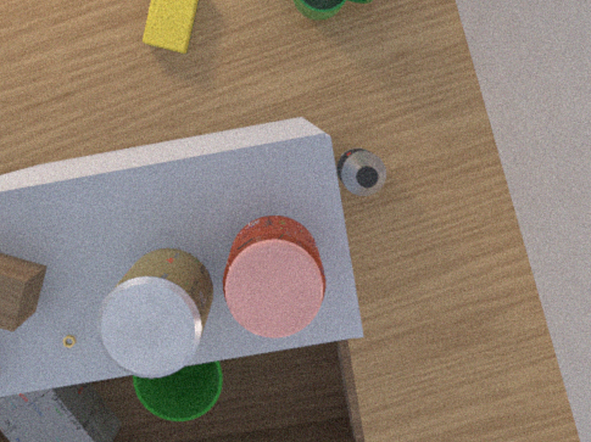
Q1. Check if the box at x=56, y=429 is closer to camera than the surface at x=345, y=168. (yes/no)
A1. yes

Q2. The bottle at x=361, y=172 is how far from the camera?
A2. 41.1 in

Q3. What's the distance from my viewpoint to the surface at x=361, y=398?
A3. 49.2 in

